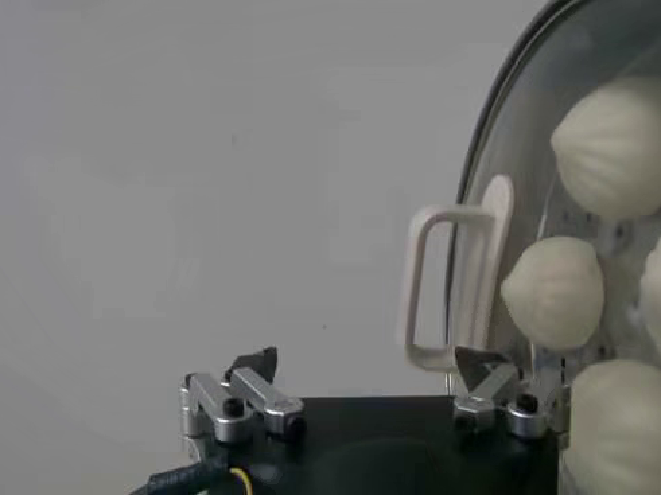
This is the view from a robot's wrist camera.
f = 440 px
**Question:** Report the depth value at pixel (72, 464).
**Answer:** 58.4 cm.

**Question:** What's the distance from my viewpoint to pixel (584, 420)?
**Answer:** 20.8 cm or so.

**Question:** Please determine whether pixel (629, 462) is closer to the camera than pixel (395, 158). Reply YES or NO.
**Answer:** YES.

